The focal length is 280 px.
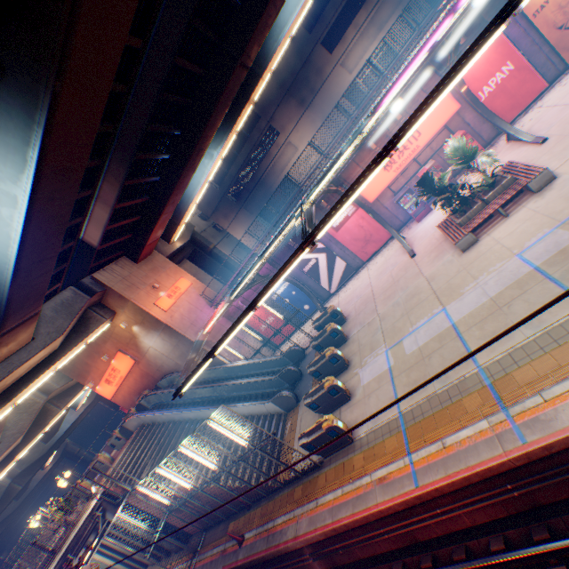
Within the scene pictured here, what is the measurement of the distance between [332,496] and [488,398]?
6320 mm

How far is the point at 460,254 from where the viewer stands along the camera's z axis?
12.4m

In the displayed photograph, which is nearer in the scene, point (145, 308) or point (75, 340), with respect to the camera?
point (75, 340)

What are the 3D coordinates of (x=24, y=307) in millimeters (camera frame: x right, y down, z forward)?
(-11576, 1009, 12664)

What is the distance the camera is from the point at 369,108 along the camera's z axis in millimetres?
10617

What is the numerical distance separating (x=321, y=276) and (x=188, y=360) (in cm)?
1311

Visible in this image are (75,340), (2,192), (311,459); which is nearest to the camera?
(2,192)

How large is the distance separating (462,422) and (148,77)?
61.7ft

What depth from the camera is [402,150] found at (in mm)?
16781

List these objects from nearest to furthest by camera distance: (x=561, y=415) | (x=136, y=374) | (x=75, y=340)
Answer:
(x=561, y=415) < (x=75, y=340) < (x=136, y=374)

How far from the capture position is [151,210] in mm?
20641

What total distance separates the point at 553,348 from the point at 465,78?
1490 cm

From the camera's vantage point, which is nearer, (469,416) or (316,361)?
(469,416)

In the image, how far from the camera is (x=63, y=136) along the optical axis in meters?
8.52

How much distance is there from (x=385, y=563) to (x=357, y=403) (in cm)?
485

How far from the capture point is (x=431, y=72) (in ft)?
49.5

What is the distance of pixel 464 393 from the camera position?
838 cm

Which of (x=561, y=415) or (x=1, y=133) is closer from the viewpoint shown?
(x=561, y=415)

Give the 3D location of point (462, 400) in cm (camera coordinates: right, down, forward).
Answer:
(519, 338, 829)

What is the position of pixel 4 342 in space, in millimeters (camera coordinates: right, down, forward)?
(-12910, 2680, 13094)

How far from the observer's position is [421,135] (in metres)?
16.3

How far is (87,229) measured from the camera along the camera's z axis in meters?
18.2

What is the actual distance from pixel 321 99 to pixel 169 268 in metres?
26.7
